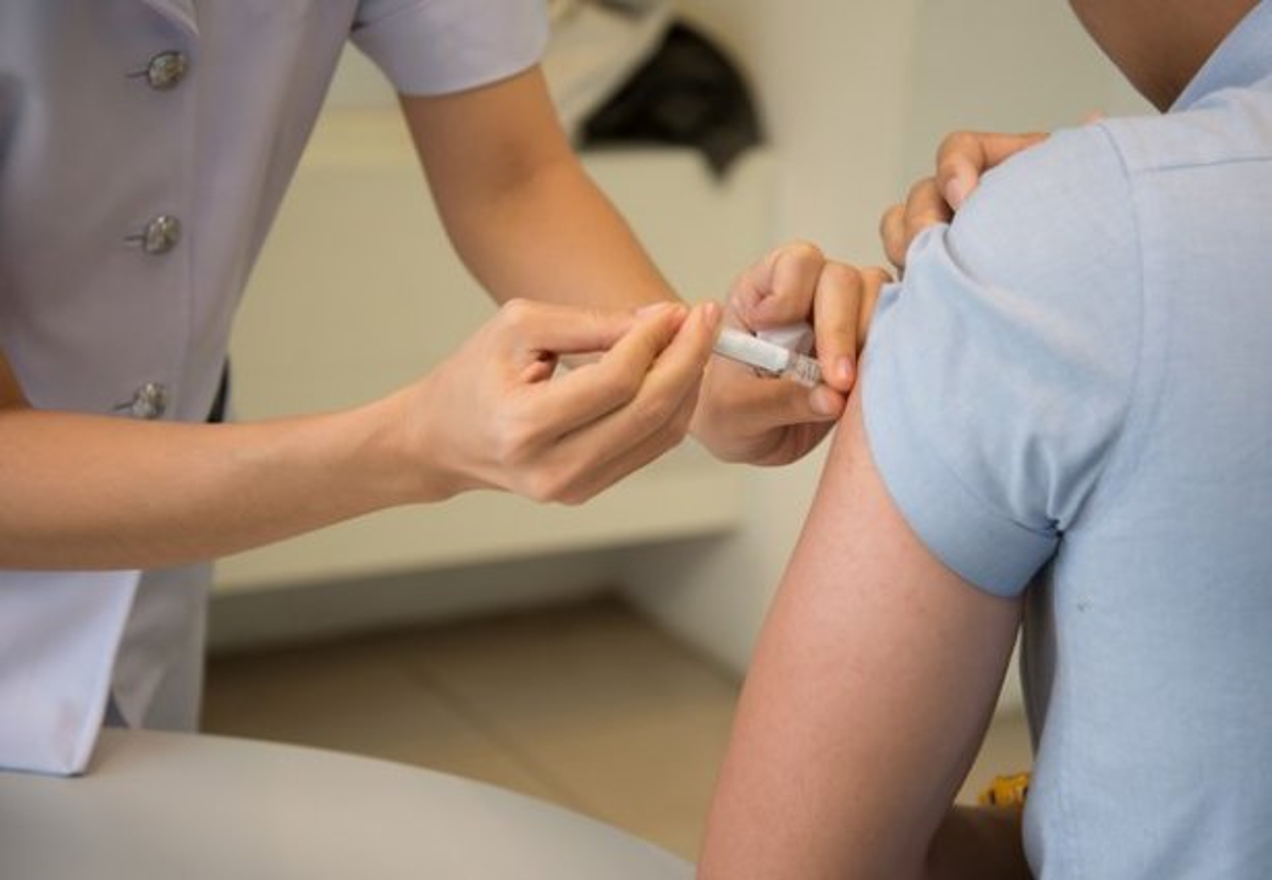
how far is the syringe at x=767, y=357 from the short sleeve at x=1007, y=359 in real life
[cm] 22.1 centimetres
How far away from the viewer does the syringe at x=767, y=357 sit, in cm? 163.2 centimetres
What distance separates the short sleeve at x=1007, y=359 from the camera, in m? 1.437 metres
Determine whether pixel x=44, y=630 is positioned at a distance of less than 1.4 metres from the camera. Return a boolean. false
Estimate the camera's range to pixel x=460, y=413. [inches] 63.1 inches
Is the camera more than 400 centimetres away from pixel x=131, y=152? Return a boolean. false
